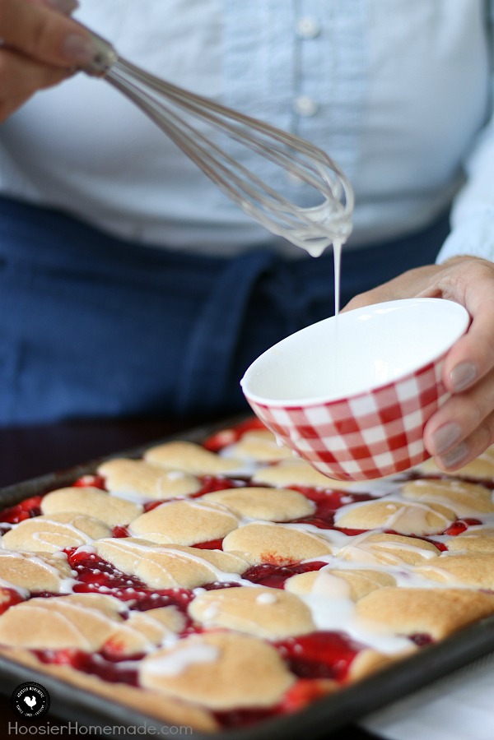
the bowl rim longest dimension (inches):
4
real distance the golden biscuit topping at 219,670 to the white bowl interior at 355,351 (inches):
9
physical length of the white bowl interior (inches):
5
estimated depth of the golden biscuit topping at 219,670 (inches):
21
